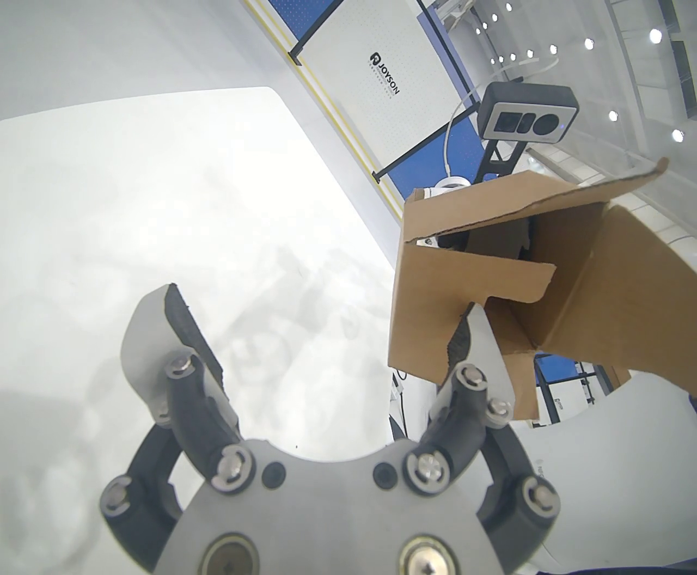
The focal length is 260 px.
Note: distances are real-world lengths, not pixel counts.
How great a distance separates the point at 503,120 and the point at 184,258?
317 mm

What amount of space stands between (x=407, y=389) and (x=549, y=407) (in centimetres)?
89.1

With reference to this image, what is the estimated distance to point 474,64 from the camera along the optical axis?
4.03 metres

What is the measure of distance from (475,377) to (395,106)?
119.28 inches

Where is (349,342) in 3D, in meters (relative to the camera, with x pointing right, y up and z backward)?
(0.029, -0.089, -0.459)

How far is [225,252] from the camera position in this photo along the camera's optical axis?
1.027ft

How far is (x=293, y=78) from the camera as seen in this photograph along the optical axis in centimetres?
229.4

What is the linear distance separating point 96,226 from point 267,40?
2935 millimetres

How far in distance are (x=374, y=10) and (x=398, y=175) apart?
142.9cm

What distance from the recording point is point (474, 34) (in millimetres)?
4146

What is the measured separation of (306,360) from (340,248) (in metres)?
0.27

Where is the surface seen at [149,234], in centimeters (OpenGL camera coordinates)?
(-17.9, 5.5, -24.8)

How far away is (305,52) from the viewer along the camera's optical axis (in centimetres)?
240.1

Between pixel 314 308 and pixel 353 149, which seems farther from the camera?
pixel 353 149

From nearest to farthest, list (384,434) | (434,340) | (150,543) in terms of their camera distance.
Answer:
(150,543)
(434,340)
(384,434)

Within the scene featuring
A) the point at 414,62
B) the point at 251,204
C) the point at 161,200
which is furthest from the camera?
the point at 414,62

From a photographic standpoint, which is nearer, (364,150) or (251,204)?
(251,204)

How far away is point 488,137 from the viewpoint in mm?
210

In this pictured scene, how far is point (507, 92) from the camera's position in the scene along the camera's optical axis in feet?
0.62

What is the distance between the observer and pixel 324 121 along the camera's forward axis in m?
2.45

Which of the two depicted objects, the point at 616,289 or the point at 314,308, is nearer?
the point at 616,289

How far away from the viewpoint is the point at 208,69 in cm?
140.9

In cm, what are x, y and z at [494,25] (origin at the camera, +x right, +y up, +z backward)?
(284.4, 468.5, -413.8)
